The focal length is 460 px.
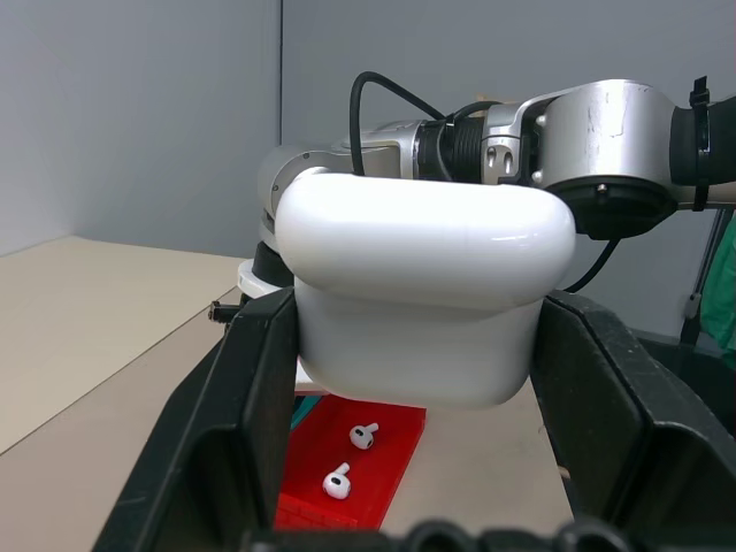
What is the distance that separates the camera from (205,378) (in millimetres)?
67

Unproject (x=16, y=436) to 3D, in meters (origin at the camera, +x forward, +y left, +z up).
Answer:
(0.333, 0.264, -0.119)

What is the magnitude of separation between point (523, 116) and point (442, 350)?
0.698 ft

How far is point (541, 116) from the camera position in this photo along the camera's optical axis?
10.18 inches

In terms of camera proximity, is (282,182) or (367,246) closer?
(367,246)

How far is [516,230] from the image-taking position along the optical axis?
0.073 meters

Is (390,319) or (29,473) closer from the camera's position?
(390,319)

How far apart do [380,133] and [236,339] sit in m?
0.258

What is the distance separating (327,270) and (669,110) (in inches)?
9.87

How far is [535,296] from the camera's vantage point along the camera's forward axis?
7.8cm

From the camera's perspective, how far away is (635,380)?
6.3 centimetres

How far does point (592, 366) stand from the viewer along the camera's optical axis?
0.229 ft

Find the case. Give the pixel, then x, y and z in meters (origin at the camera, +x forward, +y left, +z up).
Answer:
(423, 289), at (0.079, -0.010, -0.002)

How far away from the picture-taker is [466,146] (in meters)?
0.273

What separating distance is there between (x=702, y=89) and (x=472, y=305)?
0.254m

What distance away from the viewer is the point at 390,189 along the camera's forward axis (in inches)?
3.15

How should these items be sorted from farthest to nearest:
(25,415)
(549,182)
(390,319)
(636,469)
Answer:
(25,415) > (549,182) > (390,319) > (636,469)

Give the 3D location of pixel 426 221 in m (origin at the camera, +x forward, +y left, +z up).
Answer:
(0.076, -0.010, 0.009)
